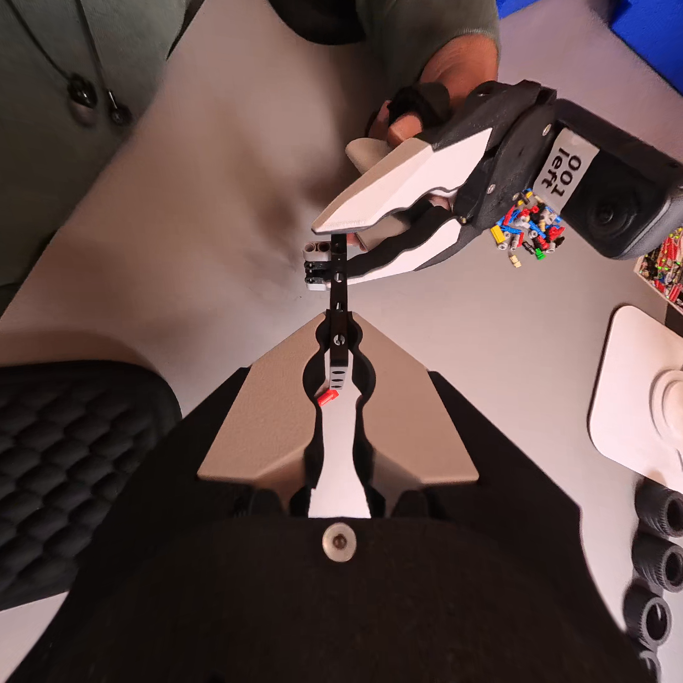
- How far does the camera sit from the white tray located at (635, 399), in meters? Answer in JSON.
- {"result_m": 0.305}
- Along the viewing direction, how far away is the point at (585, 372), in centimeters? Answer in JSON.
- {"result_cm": 29.5}
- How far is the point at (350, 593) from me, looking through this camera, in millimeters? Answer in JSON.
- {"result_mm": 44}
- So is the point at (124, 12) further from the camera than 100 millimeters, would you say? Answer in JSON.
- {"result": true}
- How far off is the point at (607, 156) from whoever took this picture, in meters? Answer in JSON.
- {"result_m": 0.149}
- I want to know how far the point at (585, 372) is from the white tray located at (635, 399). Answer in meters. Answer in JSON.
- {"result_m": 0.070}
